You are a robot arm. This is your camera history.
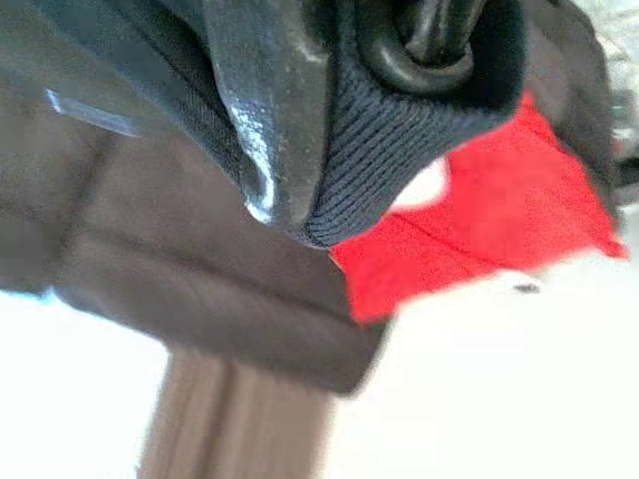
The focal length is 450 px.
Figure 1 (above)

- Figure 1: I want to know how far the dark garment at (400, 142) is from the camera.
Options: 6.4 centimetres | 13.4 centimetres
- 6.4 centimetres
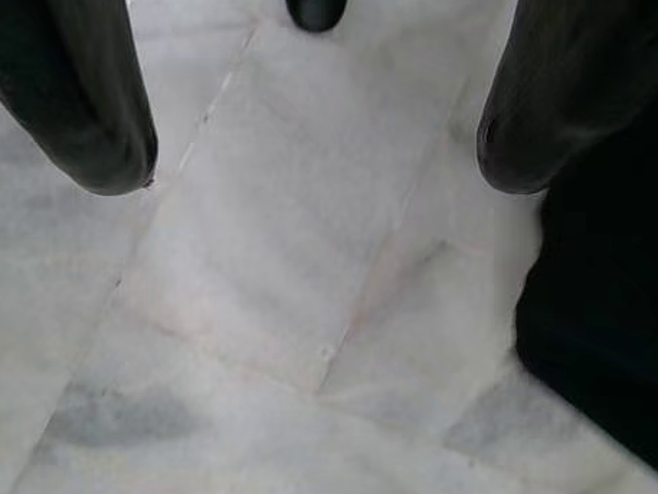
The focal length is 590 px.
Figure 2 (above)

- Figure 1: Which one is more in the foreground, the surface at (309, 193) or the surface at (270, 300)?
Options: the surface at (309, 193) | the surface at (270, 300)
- the surface at (309, 193)
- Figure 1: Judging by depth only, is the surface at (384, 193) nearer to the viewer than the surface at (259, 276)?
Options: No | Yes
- Yes
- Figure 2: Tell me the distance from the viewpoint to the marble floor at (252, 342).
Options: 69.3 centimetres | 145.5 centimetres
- 69.3 centimetres
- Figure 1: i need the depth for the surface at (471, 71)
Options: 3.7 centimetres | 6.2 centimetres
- 6.2 centimetres
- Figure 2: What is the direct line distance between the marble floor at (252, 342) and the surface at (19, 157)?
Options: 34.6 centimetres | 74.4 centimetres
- 34.6 centimetres
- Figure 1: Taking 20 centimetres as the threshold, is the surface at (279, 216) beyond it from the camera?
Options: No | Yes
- No
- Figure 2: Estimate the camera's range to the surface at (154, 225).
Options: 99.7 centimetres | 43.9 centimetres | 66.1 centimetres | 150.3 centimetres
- 66.1 centimetres
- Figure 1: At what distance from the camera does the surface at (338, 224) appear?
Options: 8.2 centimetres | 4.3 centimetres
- 8.2 centimetres
